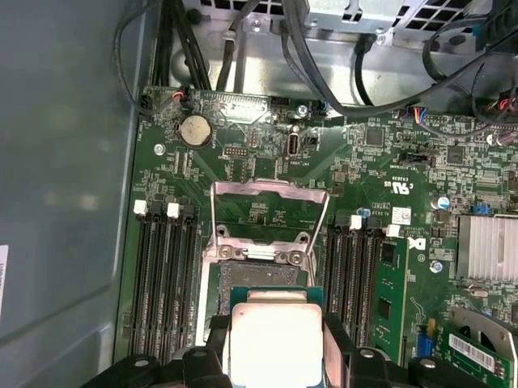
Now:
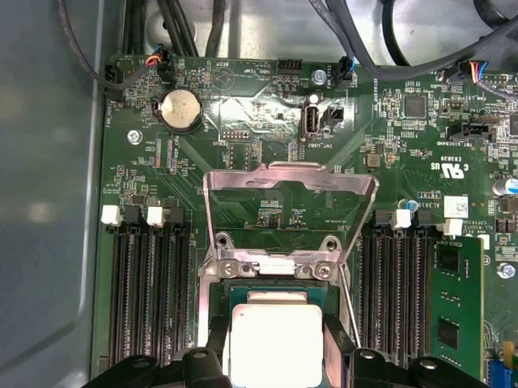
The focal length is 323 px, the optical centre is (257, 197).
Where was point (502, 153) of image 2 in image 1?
[439, 177]
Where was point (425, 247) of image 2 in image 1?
[374, 245]
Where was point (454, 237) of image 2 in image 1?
[392, 238]
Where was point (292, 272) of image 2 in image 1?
[272, 257]
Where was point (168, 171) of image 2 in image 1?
[183, 176]
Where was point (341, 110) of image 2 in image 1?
[316, 138]
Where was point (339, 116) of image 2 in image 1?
[315, 142]
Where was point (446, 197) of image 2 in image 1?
[394, 208]
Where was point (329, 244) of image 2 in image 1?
[302, 239]
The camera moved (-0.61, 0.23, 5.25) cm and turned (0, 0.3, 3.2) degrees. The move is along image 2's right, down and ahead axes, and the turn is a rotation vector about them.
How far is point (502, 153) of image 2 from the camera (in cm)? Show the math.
Same point in image 1: (439, 177)
Lens distortion: small
With the camera's turn undone = (439, 177) rotated by (0, -0.3, -3.2) degrees = (435, 167)
Parallax in x = 435 - 502 = -67 px
Pixels from centre = 435 - 257 = 178 px
Depth = (focal length × move right - pixels from centre × move ahead) / parallax = (323 × (-0.61) - 178 × 5.25) / (-67) = (-197.03 - 934.5) / (-67) = -1131.53 / (-67) = 16.9 cm
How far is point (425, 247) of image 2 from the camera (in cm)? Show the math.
Same point in image 1: (374, 245)
Lens distortion: small
With the camera's turn undone = (374, 245) rotated by (0, -0.3, -3.2) degrees = (375, 238)
Parallax in x = 375 - 425 = -50 px
Pixels from centre = 375 - 257 = 118 px
Depth = (focal length × move right - pixels from centre × move ahead) / parallax = (323 × (-0.61) - 118 × 5.25) / (-50) = (-197.03 - 619.5) / (-50) = -816.53 / (-50) = 16.3 cm
